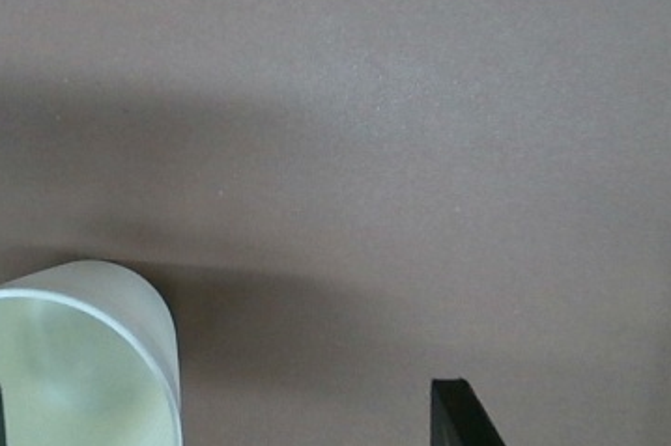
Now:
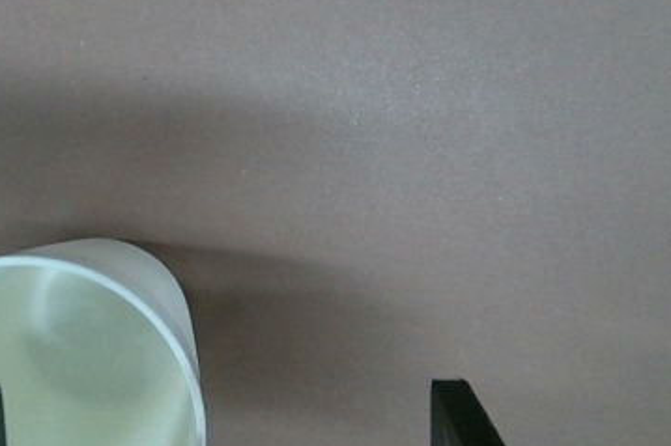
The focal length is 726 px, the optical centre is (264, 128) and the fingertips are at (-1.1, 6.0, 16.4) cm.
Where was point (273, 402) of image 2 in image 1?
[257, 401]
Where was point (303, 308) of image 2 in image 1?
[286, 307]
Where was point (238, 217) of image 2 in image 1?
[224, 218]
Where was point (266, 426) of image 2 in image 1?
[251, 424]
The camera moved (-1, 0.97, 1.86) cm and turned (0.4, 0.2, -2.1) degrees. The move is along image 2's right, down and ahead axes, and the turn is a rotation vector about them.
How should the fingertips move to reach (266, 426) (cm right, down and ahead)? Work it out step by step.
In image 1: (251, 424)
Lens distortion: small
Without the rotation = (251, 424) rotated by (-0.4, -0.2, 2.1) degrees = (237, 429)
Shift in x = 237 − 266 = -29 px
Pixels from centre = 237 − 264 = -27 px
Depth = (focal length × move right − pixels from centre × move ahead) ÷ shift = (726 × (-1) − (-27) × 1.86) ÷ (-29) = (-726 − (-50.22)) ÷ (-29) = -675.78 ÷ (-29) = 23.3 cm
Right of the camera = (x − centre x) × depth ÷ focal length = (266 − 264) × 23.3 ÷ 726 = 0.1 cm
Down from the camera = (y − centre y) × depth ÷ focal length = (426 − 128) × 23.3 ÷ 726 = 9.6 cm
Offset = (right, down, depth) − fingertips = (0.1, 9.6, 23.3) − (-1.1, 6.0, 16.4) = (1.2, 3.6, 6.9) cm
Between the fingers? no
